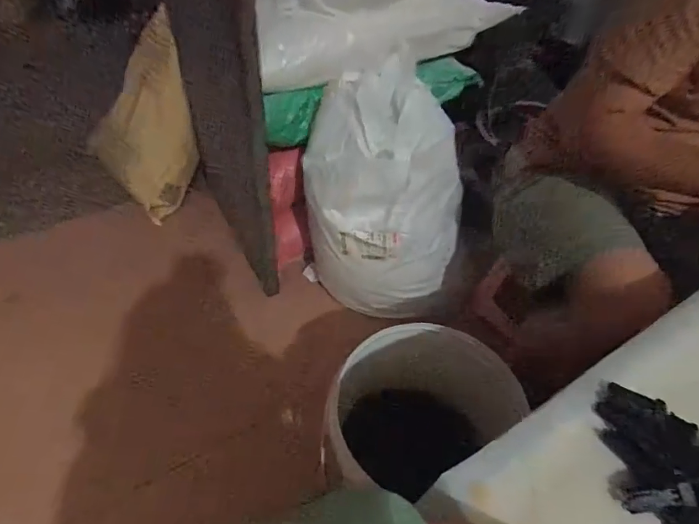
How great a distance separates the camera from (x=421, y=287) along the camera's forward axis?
1.028 m

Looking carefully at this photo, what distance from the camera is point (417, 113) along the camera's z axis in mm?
981

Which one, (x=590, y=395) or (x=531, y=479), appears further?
(x=590, y=395)

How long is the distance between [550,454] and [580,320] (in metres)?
0.434

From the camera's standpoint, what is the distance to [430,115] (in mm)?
993

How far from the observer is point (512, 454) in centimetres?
35.2

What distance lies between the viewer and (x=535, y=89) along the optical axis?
1.160m

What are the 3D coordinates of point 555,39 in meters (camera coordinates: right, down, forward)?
(0.515, -0.558, 1.106)

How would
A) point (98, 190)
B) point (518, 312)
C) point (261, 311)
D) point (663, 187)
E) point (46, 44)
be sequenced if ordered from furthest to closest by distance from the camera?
point (261, 311) → point (98, 190) → point (46, 44) → point (518, 312) → point (663, 187)

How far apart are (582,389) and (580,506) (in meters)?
0.094

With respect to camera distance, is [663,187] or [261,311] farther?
[261,311]

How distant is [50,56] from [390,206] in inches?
34.20

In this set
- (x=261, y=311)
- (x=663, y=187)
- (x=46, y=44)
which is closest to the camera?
(x=663, y=187)

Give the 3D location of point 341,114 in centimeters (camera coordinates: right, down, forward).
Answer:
(-1.6, -29.2, 87.4)

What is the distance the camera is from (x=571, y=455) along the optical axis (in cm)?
35.3

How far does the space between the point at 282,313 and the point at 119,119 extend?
69.9 cm

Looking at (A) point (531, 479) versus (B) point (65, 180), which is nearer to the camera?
(A) point (531, 479)

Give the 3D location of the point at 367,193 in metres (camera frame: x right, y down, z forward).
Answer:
(0.036, -0.135, 0.872)

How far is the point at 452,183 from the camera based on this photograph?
0.941m

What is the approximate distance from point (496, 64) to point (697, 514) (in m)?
1.150

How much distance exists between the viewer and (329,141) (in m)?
0.896

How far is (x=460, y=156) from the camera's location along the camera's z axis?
129.3cm

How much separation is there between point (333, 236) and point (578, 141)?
486 mm
